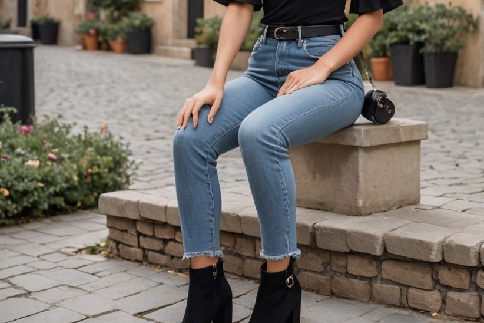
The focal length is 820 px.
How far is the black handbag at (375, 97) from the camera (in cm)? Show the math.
Opposite edges: (355, 57), (392, 118)
True size ≈ 28.1 cm
Apparent size = sqrt((392 - 355)^2 + (118 - 57)^2) = 71 px
Distance from the camera = focal length * true size / apparent size = 820 * 28.1 / 71 = 324.5 cm
